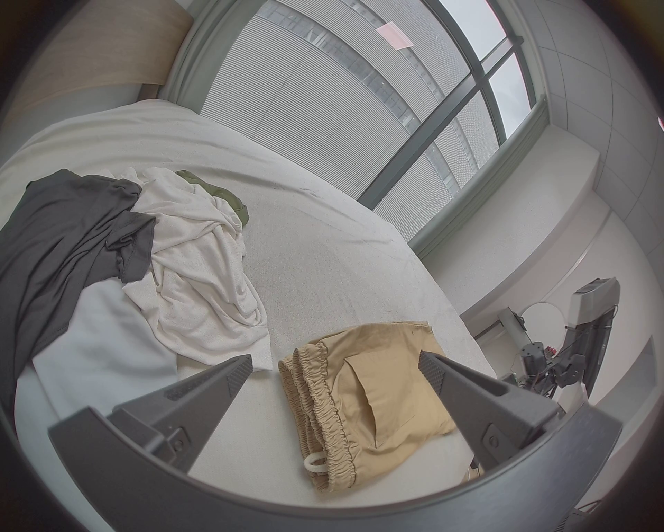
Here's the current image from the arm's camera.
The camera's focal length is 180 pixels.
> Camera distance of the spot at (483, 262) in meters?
1.50 meters
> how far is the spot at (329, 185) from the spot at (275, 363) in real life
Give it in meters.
1.07 meters
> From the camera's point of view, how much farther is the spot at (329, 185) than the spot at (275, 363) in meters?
0.87 meters
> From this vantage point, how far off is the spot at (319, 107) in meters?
0.87 meters
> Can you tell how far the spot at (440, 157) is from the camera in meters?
1.22 meters
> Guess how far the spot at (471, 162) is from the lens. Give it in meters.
1.30 meters
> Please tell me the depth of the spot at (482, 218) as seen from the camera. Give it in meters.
1.55 meters
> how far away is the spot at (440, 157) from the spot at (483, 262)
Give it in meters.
1.13 meters
